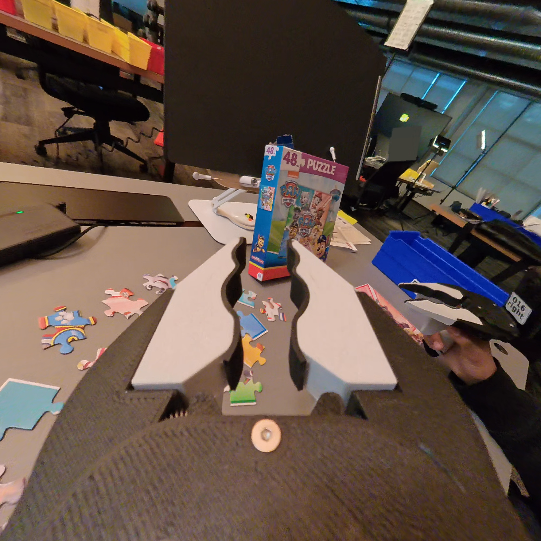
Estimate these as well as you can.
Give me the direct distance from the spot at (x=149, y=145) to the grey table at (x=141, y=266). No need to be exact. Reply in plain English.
The estimated distance from the grey table at (x=141, y=266) to the spot at (x=149, y=145) is 273 centimetres.

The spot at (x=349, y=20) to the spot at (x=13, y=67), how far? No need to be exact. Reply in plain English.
The straight-line distance between the spot at (x=349, y=20) and the spot at (x=13, y=67) is 401 centimetres.

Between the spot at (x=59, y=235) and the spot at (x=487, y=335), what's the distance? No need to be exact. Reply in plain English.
The real-world distance between the spot at (x=59, y=235) and the spot at (x=487, y=335) is approximately 57 centimetres.

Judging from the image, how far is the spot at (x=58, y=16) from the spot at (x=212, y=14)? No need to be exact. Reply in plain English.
A string stretched from the spot at (x=58, y=16) to the spot at (x=212, y=14) would measure 130 centimetres.

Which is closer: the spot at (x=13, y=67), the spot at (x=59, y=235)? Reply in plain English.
Checking the spot at (x=13, y=67) against the spot at (x=59, y=235), the one with less depth is the spot at (x=59, y=235).

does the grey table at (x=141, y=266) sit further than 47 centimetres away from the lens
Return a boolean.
false

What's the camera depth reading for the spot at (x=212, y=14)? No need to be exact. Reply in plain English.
Seen from the camera, the spot at (x=212, y=14) lies at a depth of 30 centimetres.

